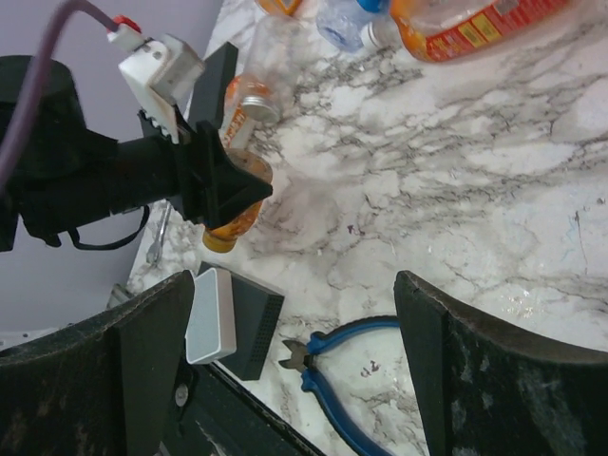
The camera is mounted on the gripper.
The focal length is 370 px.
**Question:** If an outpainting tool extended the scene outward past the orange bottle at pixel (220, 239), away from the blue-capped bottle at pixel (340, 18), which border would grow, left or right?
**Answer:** Left.

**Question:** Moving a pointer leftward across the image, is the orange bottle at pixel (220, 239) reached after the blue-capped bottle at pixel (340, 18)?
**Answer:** Yes.

